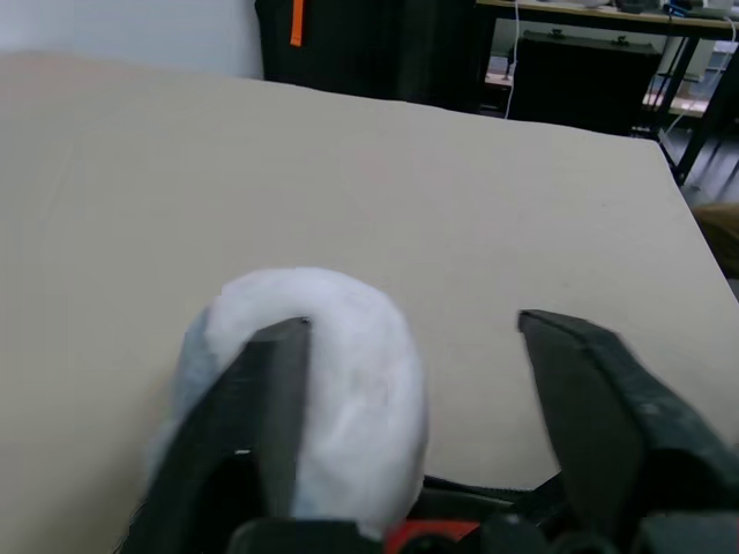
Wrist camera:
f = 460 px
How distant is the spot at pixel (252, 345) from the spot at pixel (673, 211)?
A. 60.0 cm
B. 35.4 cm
B.
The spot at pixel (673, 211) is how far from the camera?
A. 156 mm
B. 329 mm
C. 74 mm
B.
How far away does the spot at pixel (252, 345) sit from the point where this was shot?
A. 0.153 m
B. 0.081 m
B.
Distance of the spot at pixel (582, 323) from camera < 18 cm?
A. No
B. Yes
B.
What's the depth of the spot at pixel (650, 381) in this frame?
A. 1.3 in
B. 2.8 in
B.
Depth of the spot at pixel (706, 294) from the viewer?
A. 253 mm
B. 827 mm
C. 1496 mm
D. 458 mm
A.
